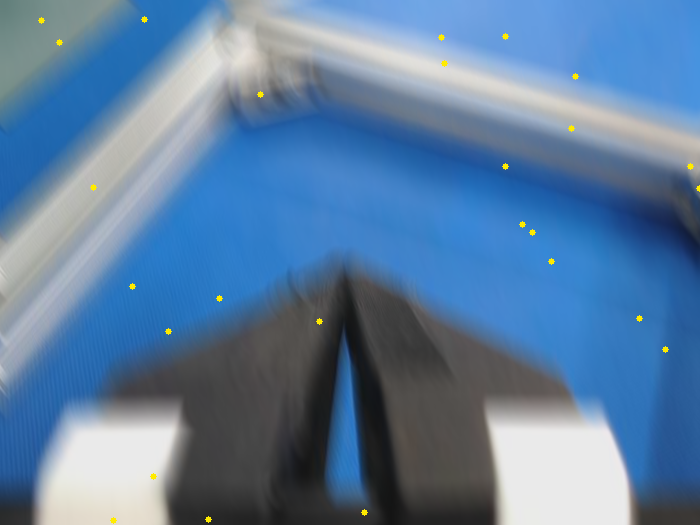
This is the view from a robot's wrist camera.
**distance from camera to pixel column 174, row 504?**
Pixel column 174, row 504 sits about 6.1cm away.

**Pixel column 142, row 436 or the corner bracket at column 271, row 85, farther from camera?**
The corner bracket at column 271, row 85 is deeper.

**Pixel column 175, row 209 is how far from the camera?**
Approximately 29.3cm.

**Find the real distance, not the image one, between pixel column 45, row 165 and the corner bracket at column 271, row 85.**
Straight line: 11.0cm.

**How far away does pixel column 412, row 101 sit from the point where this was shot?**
Maybe 32.8cm.

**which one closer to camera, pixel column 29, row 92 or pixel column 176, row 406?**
Looks like pixel column 176, row 406.

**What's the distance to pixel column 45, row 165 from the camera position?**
About 30.6cm from the camera.

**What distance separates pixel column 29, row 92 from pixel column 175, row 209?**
Looks like 11.1cm.

